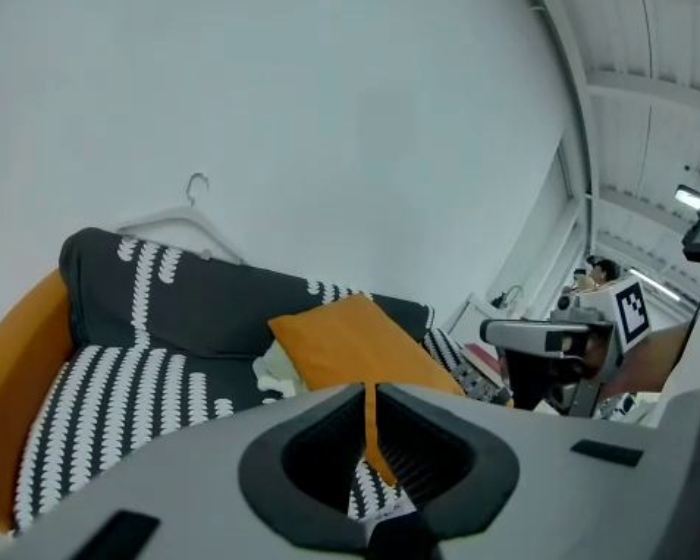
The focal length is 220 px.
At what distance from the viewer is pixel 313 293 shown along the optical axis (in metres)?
0.791

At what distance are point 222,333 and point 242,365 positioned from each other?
0.124 metres

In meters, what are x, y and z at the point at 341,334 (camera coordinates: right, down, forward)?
(-0.025, 0.154, 0.610)

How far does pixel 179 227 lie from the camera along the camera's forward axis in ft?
1.780

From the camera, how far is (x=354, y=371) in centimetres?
53.1

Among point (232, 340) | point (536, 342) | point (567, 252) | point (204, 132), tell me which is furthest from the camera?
point (567, 252)

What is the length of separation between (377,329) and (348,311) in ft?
0.367

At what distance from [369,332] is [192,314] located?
0.525m

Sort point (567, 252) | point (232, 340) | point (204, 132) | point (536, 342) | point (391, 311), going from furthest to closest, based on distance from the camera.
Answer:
point (567, 252) > point (391, 311) > point (232, 340) > point (204, 132) > point (536, 342)

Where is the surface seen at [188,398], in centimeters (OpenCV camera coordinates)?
(-41.0, 29.7, 46.1)

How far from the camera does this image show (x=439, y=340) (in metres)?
1.143

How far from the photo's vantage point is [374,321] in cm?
71.6

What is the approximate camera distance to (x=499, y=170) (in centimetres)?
102.3

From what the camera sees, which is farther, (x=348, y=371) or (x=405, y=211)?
(x=405, y=211)

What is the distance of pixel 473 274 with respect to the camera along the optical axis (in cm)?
137.6

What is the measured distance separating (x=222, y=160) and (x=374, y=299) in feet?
2.548

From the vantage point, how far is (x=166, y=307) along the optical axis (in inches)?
20.98

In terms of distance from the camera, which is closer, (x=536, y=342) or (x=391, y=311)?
(x=536, y=342)

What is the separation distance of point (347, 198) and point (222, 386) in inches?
27.63

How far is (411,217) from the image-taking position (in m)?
0.902

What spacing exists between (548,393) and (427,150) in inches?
35.13

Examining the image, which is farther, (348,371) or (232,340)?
(232,340)

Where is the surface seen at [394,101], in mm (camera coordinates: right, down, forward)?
(141, -612, 624)
